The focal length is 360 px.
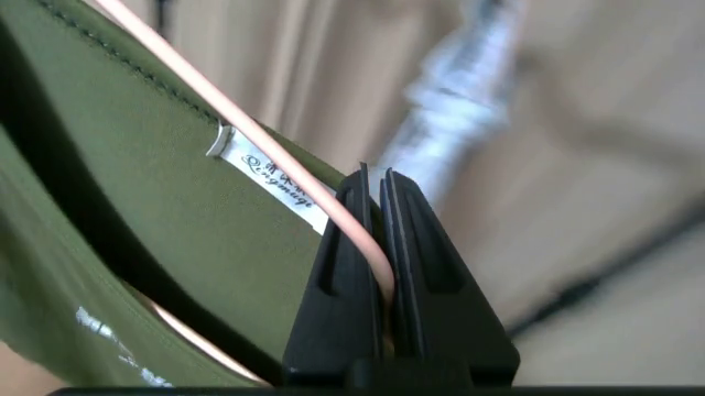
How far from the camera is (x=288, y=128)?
845 mm

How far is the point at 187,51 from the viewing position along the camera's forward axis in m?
0.855
